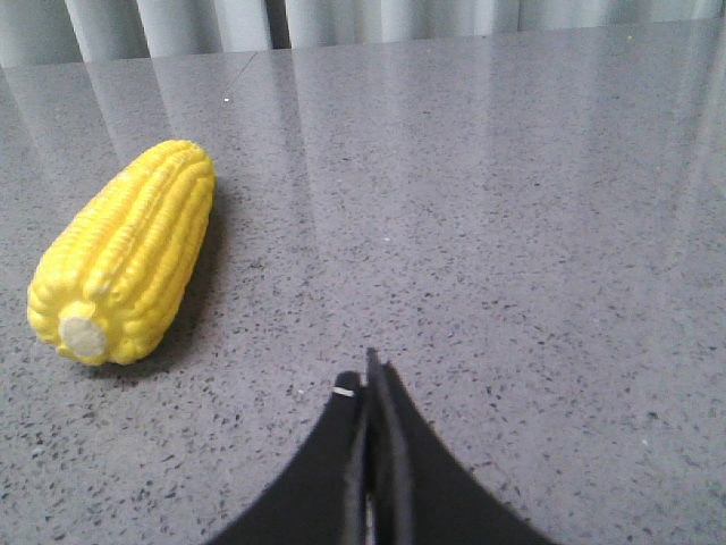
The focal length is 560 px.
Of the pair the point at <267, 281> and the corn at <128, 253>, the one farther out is the point at <267, 281>.
